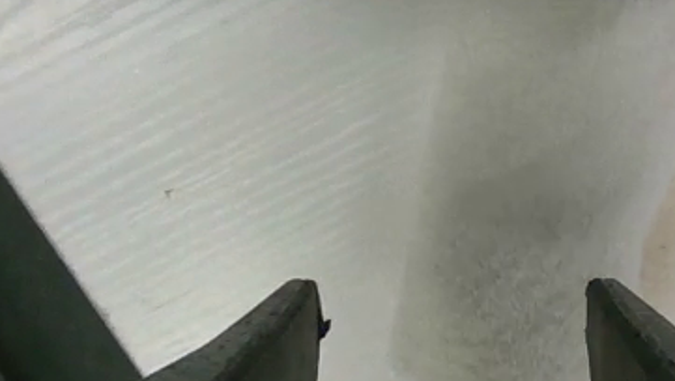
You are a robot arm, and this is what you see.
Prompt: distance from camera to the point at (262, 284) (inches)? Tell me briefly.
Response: It's 8.9 inches away.

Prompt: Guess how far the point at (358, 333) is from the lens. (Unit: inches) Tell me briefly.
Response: Estimated at 8.9 inches.

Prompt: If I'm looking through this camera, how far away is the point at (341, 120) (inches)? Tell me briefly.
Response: It's 8.5 inches away.

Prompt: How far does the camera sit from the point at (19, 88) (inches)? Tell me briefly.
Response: It's 8.6 inches away.

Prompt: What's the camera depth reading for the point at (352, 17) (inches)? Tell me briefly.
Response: 8.3 inches from the camera.

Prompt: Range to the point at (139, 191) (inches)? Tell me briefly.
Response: Estimated at 8.7 inches.

